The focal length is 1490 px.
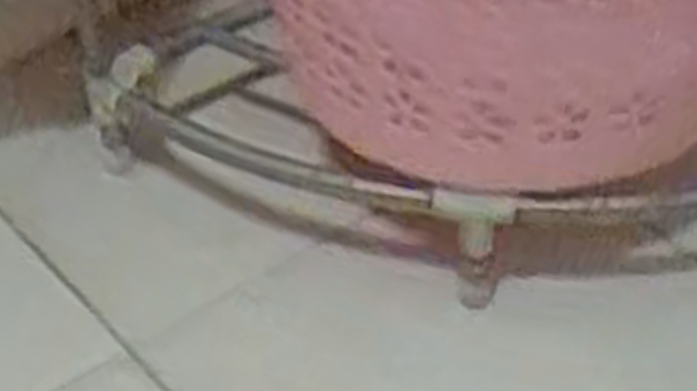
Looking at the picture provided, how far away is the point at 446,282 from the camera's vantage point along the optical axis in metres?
0.88

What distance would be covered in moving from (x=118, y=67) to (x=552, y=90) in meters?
0.30

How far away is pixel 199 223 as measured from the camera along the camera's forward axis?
3.210 feet

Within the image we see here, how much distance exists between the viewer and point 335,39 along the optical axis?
799mm

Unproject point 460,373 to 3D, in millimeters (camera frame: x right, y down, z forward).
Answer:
(67, 106, 889)

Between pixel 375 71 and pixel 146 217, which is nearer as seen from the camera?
pixel 375 71

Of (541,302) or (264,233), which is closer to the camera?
(541,302)

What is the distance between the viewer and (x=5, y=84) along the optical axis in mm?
1002

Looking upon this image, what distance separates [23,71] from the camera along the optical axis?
0.99 meters

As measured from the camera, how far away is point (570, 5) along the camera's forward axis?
70.5 cm

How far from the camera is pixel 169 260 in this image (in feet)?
3.25

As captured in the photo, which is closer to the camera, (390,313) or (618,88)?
(618,88)

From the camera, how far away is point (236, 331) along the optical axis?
0.97 m

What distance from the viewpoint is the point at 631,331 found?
2.784ft

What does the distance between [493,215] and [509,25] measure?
0.460ft

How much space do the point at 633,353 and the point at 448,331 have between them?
108mm

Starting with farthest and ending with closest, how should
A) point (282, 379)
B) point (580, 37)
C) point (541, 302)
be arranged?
point (282, 379)
point (541, 302)
point (580, 37)

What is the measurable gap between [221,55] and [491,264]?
243mm

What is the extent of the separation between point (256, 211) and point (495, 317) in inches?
7.18

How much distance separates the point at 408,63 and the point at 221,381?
29.9cm

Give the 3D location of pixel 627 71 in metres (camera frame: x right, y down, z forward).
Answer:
(0.136, -0.060, 0.747)

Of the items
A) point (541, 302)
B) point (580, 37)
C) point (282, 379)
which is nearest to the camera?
point (580, 37)

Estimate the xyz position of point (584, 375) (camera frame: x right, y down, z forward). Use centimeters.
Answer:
(13.5, 10.4, 86.4)
